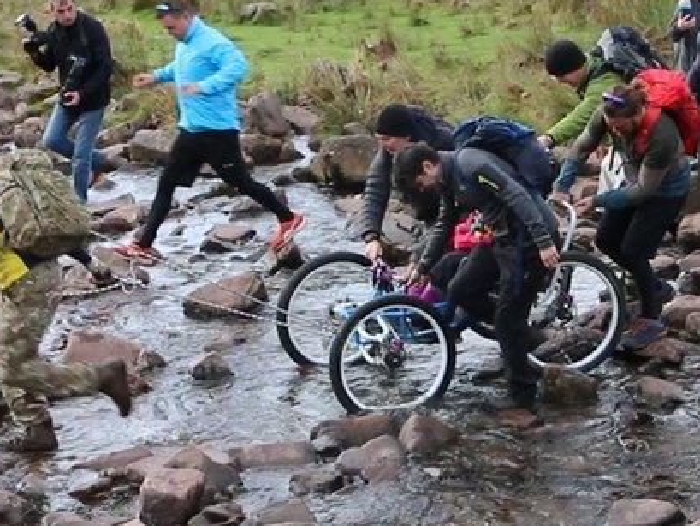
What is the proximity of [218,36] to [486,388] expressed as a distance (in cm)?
408

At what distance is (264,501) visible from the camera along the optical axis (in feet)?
29.1

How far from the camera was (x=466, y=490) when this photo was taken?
346 inches

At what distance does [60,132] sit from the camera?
14957 mm

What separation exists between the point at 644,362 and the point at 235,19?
47.3ft

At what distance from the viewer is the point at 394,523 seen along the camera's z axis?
845cm

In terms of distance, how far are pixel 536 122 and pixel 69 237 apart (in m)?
8.11

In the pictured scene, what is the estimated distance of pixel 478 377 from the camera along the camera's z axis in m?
10.5

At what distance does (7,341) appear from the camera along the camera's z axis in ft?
31.9

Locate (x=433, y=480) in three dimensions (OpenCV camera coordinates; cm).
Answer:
(43, 111, 894)

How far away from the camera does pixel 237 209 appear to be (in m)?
15.7

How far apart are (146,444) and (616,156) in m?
3.50

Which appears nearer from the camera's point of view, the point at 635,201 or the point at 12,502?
the point at 12,502

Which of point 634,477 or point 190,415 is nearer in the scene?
point 634,477

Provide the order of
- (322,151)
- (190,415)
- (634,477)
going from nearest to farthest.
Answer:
(634,477), (190,415), (322,151)

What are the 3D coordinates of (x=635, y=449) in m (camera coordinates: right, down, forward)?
(1.51, 0.99, 9.17)

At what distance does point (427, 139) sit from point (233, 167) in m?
3.80

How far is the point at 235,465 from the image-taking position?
30.6 ft

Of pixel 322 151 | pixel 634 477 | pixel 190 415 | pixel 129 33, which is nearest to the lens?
pixel 634 477

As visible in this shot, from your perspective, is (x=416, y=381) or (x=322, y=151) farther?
(x=322, y=151)

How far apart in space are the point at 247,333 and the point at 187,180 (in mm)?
2243

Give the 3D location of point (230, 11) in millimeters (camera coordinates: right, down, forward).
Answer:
(-1669, -3509, 24326)

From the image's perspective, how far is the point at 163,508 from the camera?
8.54 meters
